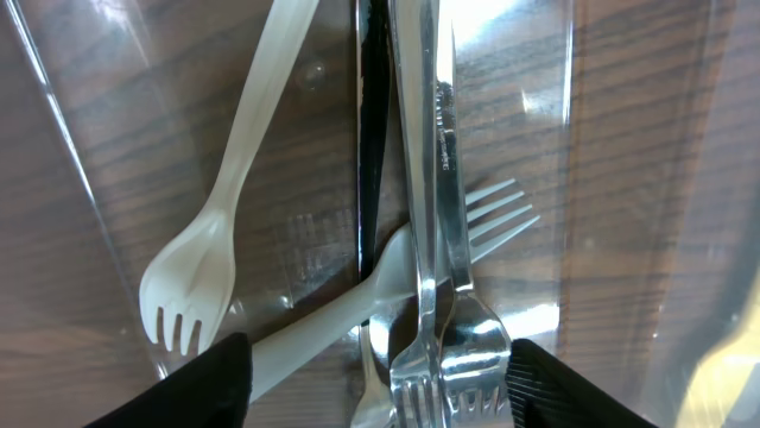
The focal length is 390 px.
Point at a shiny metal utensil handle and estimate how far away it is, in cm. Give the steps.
Location: (453, 209)
Opposite edges: (438, 29), (458, 289)
Span in the image = √((458 - 438)² + (289 - 29)²) = 261 px
Physical span ≈ 8.1 cm
Depth = focal length × physical span / span in the image = 390 × 8.1 / 261 = 12.1 cm
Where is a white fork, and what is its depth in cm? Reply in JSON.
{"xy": [283, 351], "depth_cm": 15.5}
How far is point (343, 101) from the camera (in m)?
0.12
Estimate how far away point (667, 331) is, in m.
0.15
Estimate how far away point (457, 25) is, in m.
0.11
